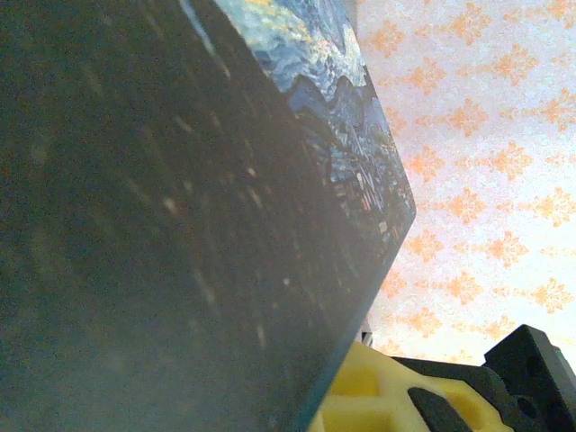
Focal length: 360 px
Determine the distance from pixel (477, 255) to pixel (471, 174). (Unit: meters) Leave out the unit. 0.137
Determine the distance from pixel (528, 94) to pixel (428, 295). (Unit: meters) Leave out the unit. 0.361
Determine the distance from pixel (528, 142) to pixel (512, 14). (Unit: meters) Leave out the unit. 0.191
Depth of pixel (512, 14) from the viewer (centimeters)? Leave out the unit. 52.3
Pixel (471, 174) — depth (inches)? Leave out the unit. 22.8
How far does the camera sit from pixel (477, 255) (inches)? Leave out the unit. 23.4
